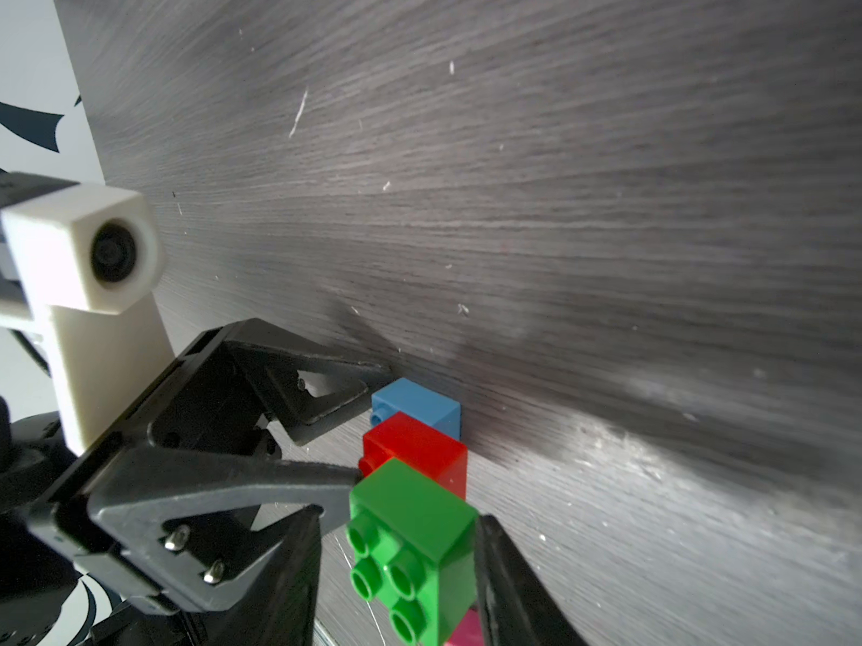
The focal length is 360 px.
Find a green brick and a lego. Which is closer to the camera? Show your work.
Green brick: pixel (410, 528), depth ≈ 9.1 cm
Lego: pixel (403, 438), depth ≈ 12.2 cm
Depths: 9.1 < 12.2
Closer to the camera: green brick
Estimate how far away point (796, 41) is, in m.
0.064
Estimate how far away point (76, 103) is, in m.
0.482
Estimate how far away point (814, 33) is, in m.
0.063
